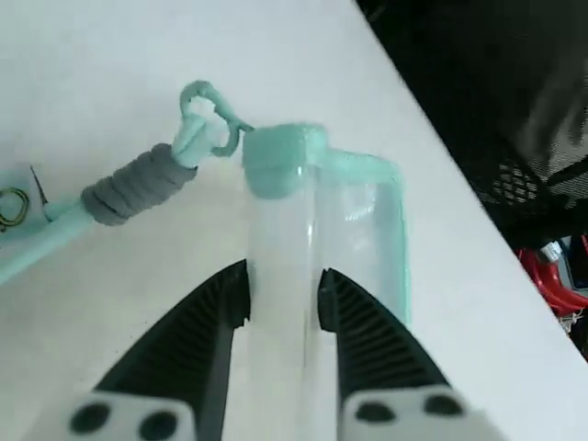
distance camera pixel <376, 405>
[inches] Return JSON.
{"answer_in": 3.1}
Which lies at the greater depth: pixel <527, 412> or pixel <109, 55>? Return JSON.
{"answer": "pixel <527, 412>"}
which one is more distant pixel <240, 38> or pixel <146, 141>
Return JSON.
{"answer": "pixel <240, 38>"}
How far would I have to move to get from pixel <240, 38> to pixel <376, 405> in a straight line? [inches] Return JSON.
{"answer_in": 10.2}
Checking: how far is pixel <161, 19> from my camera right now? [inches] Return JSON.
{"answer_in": 9.6}
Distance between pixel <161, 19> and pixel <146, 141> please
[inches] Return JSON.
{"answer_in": 3.3}
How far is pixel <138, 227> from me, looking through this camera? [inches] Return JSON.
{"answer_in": 7.8}
